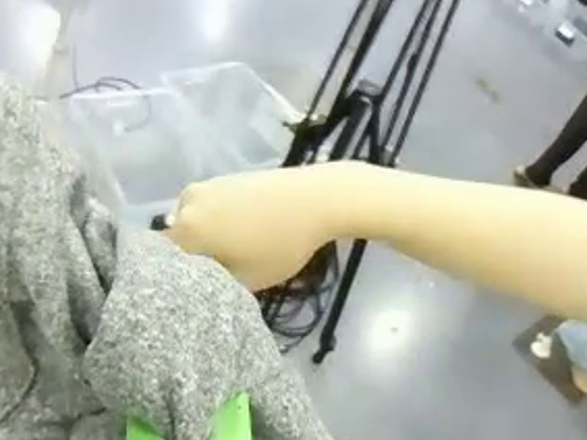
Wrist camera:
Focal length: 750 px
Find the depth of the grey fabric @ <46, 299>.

0.131m

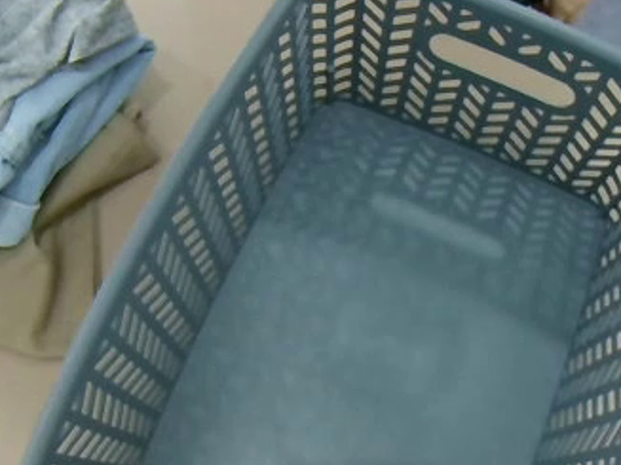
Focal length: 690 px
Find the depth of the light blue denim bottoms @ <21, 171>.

0.364m

